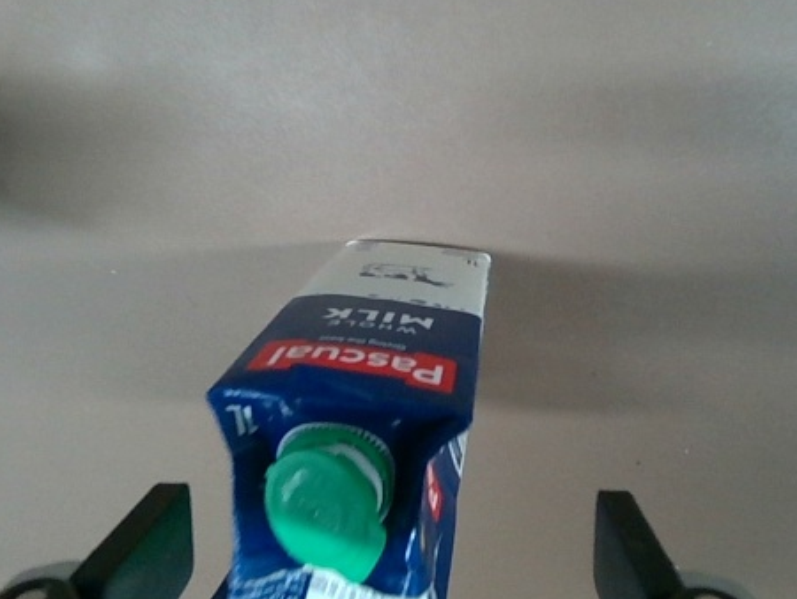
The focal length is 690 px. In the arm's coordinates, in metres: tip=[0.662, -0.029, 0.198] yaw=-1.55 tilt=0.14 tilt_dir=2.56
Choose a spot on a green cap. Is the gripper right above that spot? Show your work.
Green cap: at (328, 495)
Where the gripper would land: (394, 526)
Gap right in the picture ≈ -0.014 m
Gap up in the picture ≈ 0.011 m
Picture right, in the arm's axes = (cos(yaw), sin(yaw)) = (cos(-1.55), sin(-1.55)) = (0.021, -1.000)
Picture up, in the arm's axes = (-sin(yaw), cos(yaw)) = (1.000, 0.021)
Move = gap right * picture right + gap up * picture up = -0.014 * (0.021, -1.000) + 0.011 * (1.000, 0.021) = (0.011, 0.014) m
Goal = tip + move = (0.662, -0.029) + (0.011, 0.014) = (0.673, -0.015) m
Distance to move = sqrt(0.011^2 + 0.014^2) = 0.018 m
Lined up (within 0.02 m)? 0.018 < 0.02, so yes
